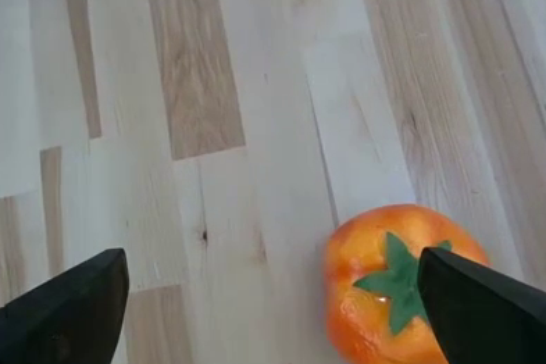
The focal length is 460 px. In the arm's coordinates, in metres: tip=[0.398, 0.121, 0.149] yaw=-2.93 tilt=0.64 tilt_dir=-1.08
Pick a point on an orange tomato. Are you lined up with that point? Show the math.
Orange tomato: pixel (392, 293)
Where the gripper would land if it went straight down: (304, 291)
Offset right in the image ≈ 0.038 m
Offset up in the image ≈ -0.004 m
Image right, in the arm's axes = (cos(yaw), sin(yaw)) = (cos(-2.93), sin(-2.93)) = (-0.978, -0.210)
Image up, in the arm's axes = (-sin(yaw), cos(yaw)) = (0.210, -0.978)
Move = offset right × image right + offset up × image up = 0.038 × (-0.978, -0.210) + (-0.004) × (0.210, -0.978) = (-0.038, -0.004) m
Target = tip + move = (0.398, 0.121) + (-0.038, -0.004) = (0.360, 0.117) m
Distance to move = √((-0.038)² + (-0.004)²) = 0.038 m
Lined up (within 0.02 m)? 0.038 ≥ 0.02, so no
